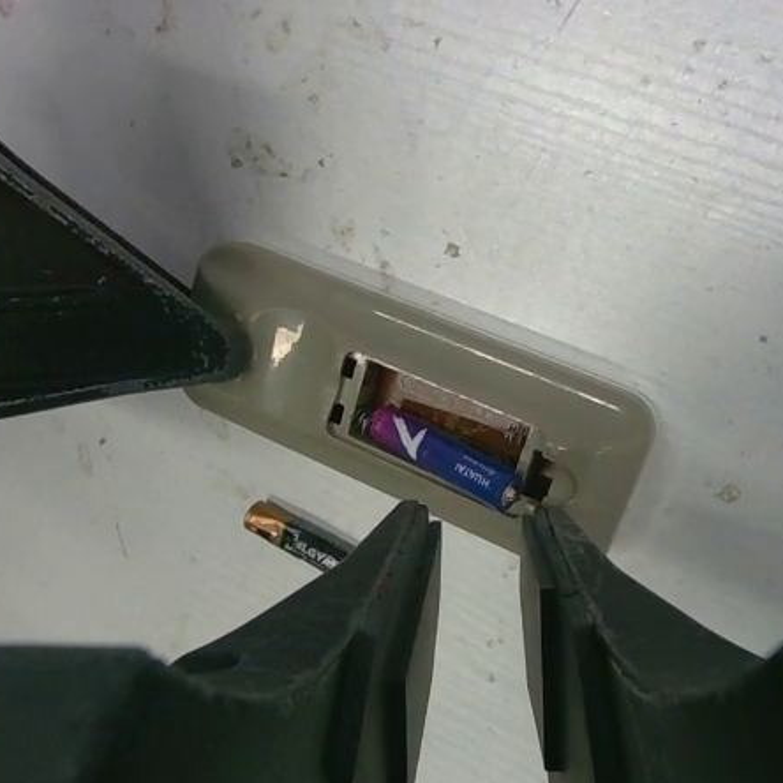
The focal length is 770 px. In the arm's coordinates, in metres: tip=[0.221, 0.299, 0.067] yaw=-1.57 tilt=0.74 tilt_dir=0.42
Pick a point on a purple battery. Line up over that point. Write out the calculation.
Purple battery: pixel (402, 432)
Where the gripper would land: (535, 467)
Error right in the picture ≈ -0.035 m
Error up in the picture ≈ 0.006 m
Picture right, in the arm's axes = (cos(yaw), sin(yaw)) = (cos(-1.57), sin(-1.57)) = (0.001, -1.000)
Picture up, in the arm's axes = (-sin(yaw), cos(yaw)) = (1.000, 0.001)
Move = error right × picture right + error up × picture up = -0.035 × (0.001, -1.000) + 0.006 × (1.000, 0.001) = (0.006, 0.035) m
New position = tip + move = (0.221, 0.299) + (0.006, 0.035) = (0.227, 0.334) m
Distance to move = √(0.006² + 0.035²) = 0.036 m
Lined up before the move (within 0.02 m)? 0.036 ≥ 0.02, so no
